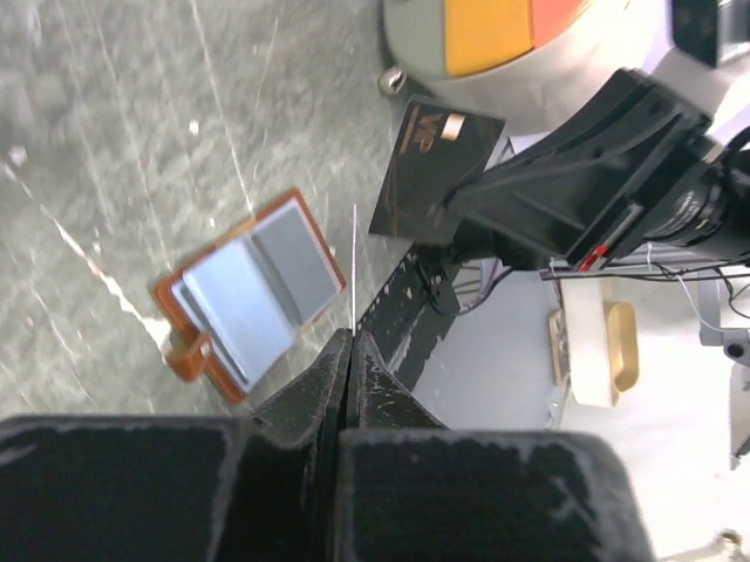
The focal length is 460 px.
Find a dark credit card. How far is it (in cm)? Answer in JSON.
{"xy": [447, 143], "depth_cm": 23.9}
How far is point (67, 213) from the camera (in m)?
0.261
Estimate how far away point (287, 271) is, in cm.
37.1
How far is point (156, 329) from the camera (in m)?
0.297
